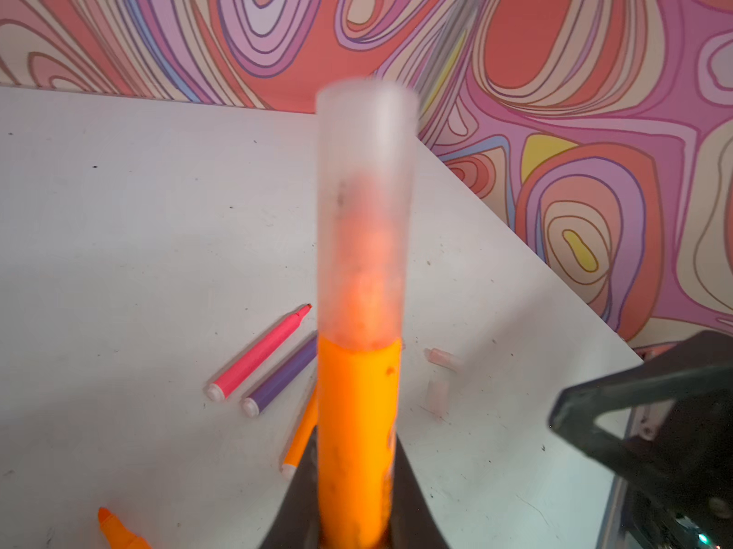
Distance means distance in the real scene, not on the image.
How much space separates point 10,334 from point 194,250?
0.140m

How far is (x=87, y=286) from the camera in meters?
0.241

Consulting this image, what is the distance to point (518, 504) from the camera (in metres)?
0.302

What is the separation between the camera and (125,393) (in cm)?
21.2

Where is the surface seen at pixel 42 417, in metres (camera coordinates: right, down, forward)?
(-0.206, 0.085, 0.185)

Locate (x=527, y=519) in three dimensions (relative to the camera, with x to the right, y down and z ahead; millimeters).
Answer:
(148, 212, 297)

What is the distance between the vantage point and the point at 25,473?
0.169 metres

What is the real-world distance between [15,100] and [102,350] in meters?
0.318

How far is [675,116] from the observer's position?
525mm

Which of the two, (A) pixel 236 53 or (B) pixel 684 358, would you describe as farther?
(A) pixel 236 53

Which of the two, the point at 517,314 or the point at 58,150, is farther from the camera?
the point at 517,314

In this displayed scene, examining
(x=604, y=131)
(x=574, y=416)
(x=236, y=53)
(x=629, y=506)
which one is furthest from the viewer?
(x=604, y=131)

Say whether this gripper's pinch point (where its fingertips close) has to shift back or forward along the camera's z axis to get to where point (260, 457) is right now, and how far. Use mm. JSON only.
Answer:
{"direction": "forward", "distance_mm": 133}

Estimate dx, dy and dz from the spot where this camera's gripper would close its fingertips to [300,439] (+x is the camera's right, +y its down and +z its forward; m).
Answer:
(-0.045, 0.070, 0.142)

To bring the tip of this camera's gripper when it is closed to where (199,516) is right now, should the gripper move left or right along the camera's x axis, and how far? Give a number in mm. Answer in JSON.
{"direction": "left", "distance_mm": 101}

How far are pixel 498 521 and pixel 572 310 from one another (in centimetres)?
42.2

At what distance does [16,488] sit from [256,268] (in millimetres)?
216

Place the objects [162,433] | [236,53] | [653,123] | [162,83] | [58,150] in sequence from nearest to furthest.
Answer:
1. [162,433]
2. [58,150]
3. [162,83]
4. [236,53]
5. [653,123]

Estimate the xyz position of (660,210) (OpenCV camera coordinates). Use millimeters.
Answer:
(513, -106, 566)

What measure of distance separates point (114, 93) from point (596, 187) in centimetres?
83.5

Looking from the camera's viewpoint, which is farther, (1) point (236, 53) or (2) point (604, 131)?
(2) point (604, 131)

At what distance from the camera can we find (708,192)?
523 mm

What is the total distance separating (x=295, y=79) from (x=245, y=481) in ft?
2.010

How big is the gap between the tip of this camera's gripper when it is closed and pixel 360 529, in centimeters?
3.7

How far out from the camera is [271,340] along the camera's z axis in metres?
0.274

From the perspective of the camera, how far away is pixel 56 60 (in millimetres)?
360

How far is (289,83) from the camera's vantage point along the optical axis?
57.9 cm
